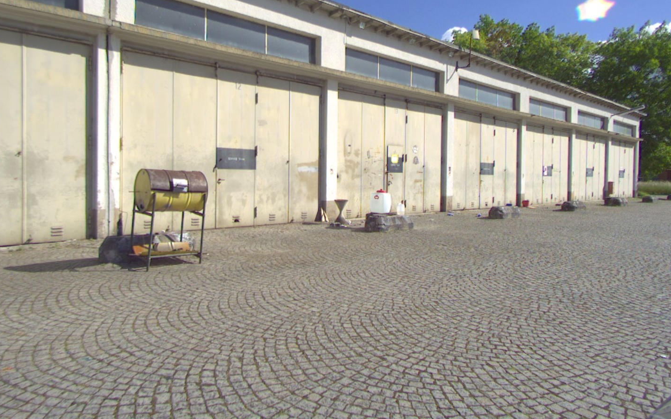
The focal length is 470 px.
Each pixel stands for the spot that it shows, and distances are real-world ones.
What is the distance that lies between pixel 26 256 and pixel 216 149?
4.54 meters

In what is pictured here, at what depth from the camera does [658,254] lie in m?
9.22

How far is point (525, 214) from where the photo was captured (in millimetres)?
16547

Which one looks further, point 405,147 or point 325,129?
point 405,147

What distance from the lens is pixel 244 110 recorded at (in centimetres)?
1072

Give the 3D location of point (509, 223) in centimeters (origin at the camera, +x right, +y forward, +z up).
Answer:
(471, 1334, -35)

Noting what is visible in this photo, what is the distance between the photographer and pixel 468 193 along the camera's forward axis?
1819 centimetres

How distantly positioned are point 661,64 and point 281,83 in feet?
117

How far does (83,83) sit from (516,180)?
58.6 feet

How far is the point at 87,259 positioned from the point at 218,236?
3.02 meters

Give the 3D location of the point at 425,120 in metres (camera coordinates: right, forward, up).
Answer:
(3.00, 15.99, 2.89)

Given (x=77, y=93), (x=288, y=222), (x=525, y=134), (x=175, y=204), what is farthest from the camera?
(x=525, y=134)

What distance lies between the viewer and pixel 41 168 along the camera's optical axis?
7737mm

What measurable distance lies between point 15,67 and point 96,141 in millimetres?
1746

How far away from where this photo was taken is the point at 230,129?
10.5m

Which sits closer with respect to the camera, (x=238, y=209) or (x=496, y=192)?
(x=238, y=209)

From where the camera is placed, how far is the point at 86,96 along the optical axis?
820 centimetres

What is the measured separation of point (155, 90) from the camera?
30.0 feet

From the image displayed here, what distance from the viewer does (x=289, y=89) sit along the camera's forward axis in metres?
11.7

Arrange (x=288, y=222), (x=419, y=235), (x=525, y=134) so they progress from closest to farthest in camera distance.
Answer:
1. (x=419, y=235)
2. (x=288, y=222)
3. (x=525, y=134)

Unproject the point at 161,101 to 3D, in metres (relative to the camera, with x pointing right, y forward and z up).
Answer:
(-3.58, 9.23, 2.14)

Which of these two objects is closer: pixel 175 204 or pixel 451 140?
pixel 175 204

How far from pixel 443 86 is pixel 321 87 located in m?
5.93
